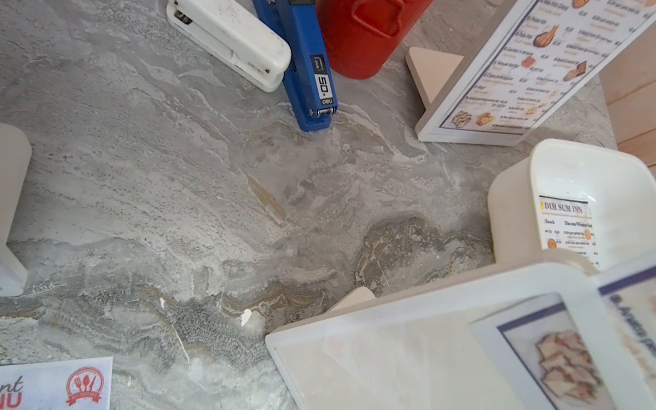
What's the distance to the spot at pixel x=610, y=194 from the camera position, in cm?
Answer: roughly 44.6 cm
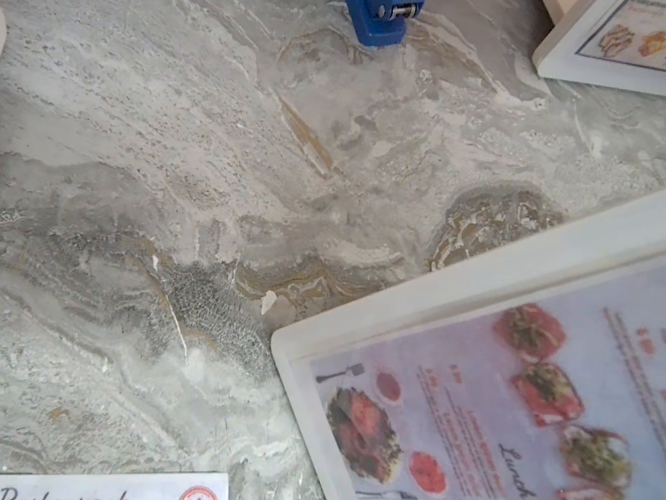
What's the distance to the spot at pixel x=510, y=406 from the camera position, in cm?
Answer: roughly 16.8 cm
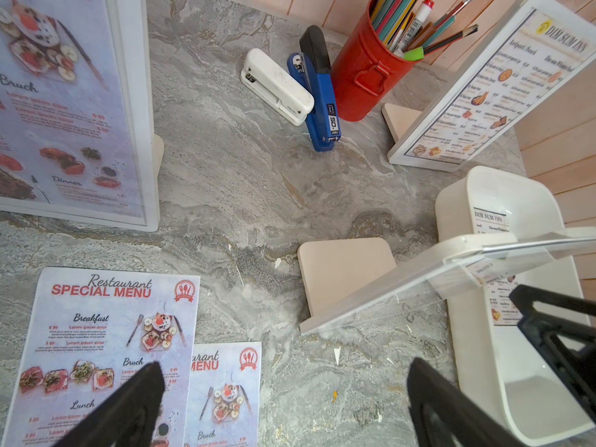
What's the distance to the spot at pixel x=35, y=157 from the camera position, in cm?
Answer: roughly 17.0 cm
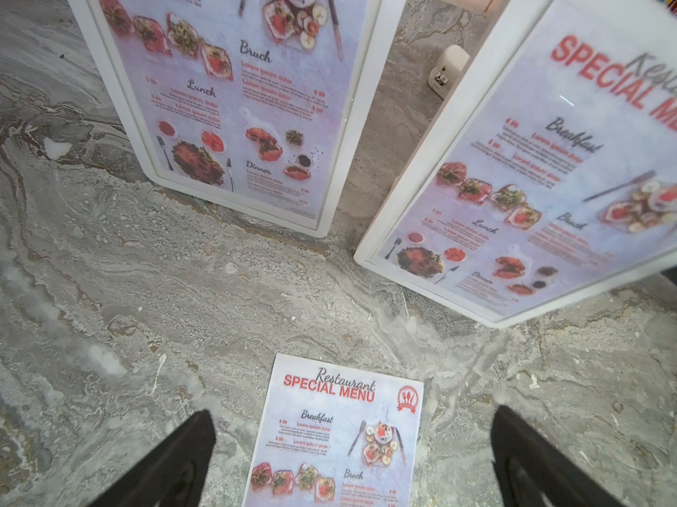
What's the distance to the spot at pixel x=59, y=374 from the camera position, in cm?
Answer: roughly 22.2 cm
